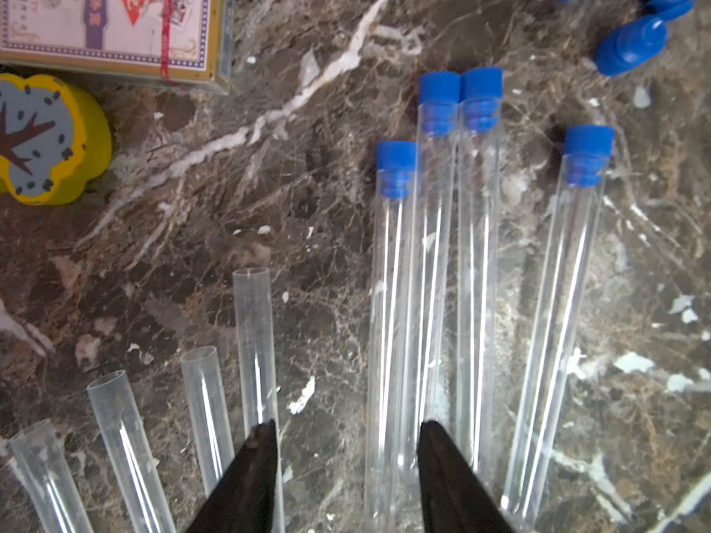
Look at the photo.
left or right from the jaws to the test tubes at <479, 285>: Right.
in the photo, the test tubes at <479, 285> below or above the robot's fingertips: Above.
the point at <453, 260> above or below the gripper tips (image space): Above.
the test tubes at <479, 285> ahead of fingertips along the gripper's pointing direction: 7 centimeters.
